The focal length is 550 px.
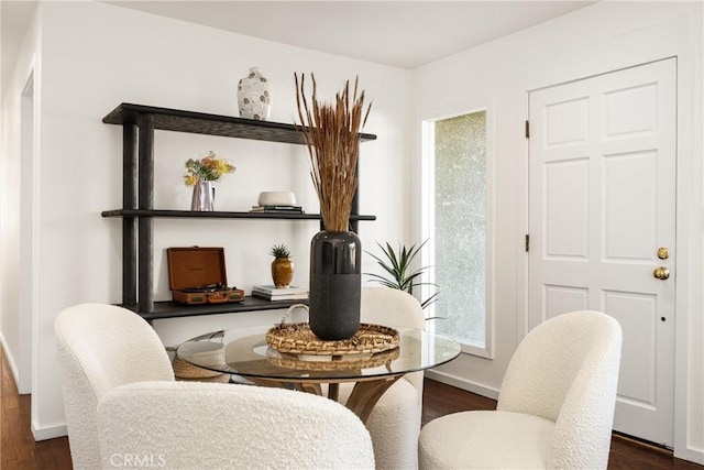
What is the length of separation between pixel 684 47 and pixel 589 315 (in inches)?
69.6

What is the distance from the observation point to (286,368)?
58.0 inches

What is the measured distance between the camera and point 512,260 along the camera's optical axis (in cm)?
368

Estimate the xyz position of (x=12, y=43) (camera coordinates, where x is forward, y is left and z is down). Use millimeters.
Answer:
(3828, 2368, -1336)

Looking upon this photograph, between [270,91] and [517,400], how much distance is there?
231cm

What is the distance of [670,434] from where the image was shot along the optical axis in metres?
2.81

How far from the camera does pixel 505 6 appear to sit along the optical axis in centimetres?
320

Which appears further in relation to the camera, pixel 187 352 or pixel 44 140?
pixel 44 140

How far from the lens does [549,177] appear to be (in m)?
3.44

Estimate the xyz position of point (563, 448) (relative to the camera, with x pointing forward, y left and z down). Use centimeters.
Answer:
(144, -56, 56)

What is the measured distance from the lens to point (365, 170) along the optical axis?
13.9ft

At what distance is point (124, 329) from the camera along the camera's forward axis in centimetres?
184

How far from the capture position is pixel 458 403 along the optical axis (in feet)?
11.9

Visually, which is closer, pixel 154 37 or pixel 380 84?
pixel 154 37

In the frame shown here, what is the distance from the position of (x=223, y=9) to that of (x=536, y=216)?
231cm

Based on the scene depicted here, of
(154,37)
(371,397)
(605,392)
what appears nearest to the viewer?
(605,392)

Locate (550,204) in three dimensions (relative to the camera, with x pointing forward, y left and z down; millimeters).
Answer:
(3439, -1245, -193)

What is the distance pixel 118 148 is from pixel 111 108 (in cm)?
23

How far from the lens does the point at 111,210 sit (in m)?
3.07

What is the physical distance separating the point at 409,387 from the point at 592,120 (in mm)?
1939

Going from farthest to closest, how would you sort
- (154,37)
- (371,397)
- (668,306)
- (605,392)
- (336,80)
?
1. (336,80)
2. (154,37)
3. (668,306)
4. (371,397)
5. (605,392)

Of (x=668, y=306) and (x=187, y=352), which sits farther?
(x=668, y=306)

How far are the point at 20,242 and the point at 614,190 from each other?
153 inches
